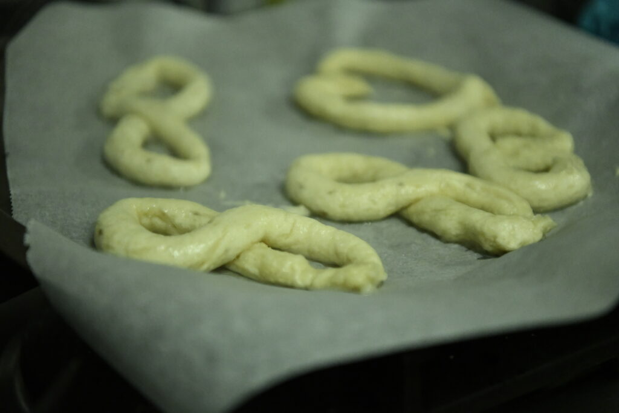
**Question:** What's your best estimate of how long the pale dough loop at pixel column 238, row 242 is (cm)? Use a full sentence.
**Answer:** Tip to tip, the pale dough loop at pixel column 238, row 242 measures about 11.5 centimetres.

**Question:** I'd like the distance from the camera to the pale dough loop at pixel column 238, row 242. Give it in cm. Use a full sentence.
**Answer:** From where the picture was taken, the pale dough loop at pixel column 238, row 242 is about 37.8 centimetres away.

